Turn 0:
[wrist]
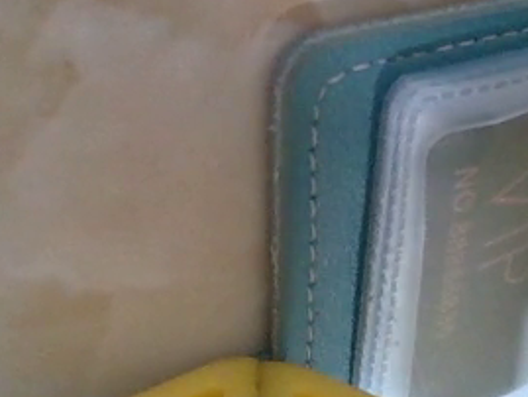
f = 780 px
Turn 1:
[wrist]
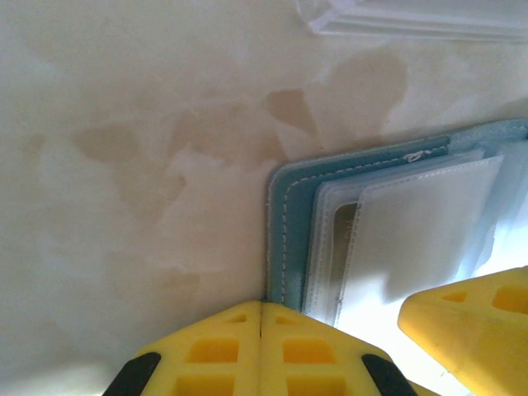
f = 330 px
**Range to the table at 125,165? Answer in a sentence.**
In camera coordinates, the table at 125,165 has a depth of 0.059 m.

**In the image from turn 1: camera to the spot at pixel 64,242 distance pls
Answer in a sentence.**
The z-distance from the camera to the spot at pixel 64,242 is 0.061 m.

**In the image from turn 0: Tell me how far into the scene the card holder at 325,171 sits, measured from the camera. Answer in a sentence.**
Relative to the camera, the card holder at 325,171 sits at a depth of 0.079 m.

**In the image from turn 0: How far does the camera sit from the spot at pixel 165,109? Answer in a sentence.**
The spot at pixel 165,109 has a depth from the camera of 0.071 m.

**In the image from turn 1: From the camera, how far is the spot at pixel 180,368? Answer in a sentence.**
The distance between the lens and the spot at pixel 180,368 is 0.060 m.

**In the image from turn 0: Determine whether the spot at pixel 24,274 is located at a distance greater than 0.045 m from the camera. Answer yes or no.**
yes

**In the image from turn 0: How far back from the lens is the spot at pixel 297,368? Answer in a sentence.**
The z-distance from the camera to the spot at pixel 297,368 is 0.091 m.

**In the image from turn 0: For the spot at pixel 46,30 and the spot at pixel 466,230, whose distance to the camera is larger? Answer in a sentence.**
For the spot at pixel 46,30 versus the spot at pixel 466,230, the deeper object is the spot at pixel 466,230.

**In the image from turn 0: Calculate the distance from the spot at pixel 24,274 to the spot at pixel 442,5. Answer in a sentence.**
Going straight from the spot at pixel 24,274 to the spot at pixel 442,5 covers 0.050 m.

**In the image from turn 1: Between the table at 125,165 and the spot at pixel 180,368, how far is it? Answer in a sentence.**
The spot at pixel 180,368 and the table at 125,165 are 0.039 m apart.

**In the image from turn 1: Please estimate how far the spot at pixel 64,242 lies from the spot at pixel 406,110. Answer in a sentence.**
Measured point to point, the spot at pixel 64,242 and the spot at pixel 406,110 are 0.086 m apart.

